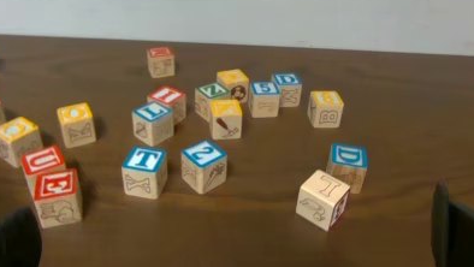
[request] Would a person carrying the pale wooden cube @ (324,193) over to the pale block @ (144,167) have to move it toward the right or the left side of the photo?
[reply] left
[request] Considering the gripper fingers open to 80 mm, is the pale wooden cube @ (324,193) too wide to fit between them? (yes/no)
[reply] no
